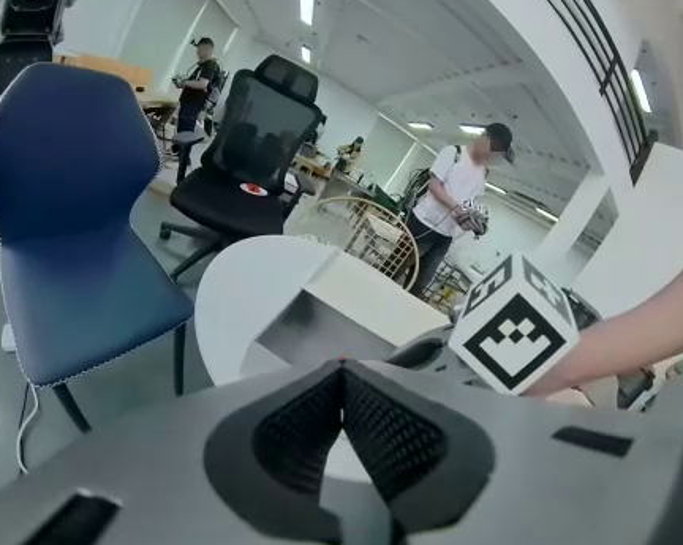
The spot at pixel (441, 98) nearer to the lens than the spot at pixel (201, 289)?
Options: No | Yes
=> No
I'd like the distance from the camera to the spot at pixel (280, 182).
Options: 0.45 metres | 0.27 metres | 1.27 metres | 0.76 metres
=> 1.27 metres
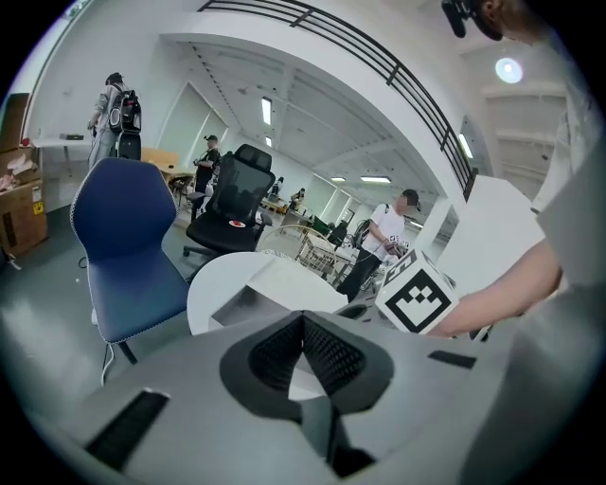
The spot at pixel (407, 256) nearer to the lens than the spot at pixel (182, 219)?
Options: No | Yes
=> Yes
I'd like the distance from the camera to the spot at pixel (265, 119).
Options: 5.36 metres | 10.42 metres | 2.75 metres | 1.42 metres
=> 2.75 metres
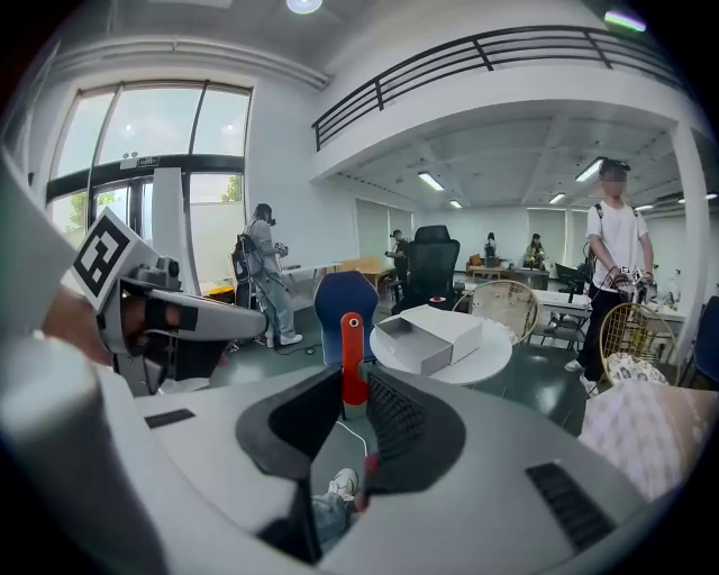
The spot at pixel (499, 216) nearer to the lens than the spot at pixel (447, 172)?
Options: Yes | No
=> No
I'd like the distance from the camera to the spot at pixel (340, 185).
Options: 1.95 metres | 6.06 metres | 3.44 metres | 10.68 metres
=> 3.44 metres
